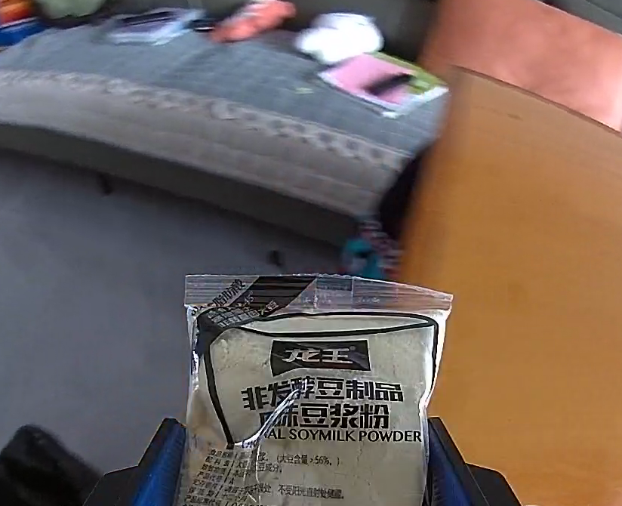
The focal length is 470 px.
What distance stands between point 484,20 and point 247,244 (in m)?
0.840

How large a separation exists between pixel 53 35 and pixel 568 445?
5.087ft

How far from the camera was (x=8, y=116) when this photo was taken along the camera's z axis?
107.2 centimetres

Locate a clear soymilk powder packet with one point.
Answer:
(313, 448)

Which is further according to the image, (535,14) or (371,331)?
(535,14)

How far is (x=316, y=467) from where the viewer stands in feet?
0.311

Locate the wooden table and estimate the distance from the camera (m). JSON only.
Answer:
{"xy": [566, 373], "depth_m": 0.228}

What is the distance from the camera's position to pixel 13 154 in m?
1.438

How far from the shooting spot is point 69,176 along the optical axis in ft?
4.465

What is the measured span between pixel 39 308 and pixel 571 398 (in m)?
1.137

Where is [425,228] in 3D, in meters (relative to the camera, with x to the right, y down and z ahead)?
(0.073, -0.017, 0.294)

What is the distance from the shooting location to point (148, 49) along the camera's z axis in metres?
1.069

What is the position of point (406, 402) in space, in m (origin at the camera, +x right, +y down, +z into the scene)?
(0.022, 0.034, 0.102)

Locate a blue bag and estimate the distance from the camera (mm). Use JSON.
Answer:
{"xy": [0, 3], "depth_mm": 1096}

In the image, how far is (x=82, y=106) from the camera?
0.970 metres

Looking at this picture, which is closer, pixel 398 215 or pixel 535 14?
pixel 398 215

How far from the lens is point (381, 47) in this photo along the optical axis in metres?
1.159

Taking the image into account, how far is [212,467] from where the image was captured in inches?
3.75

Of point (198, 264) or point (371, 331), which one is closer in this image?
point (371, 331)

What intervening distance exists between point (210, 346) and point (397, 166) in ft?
2.470
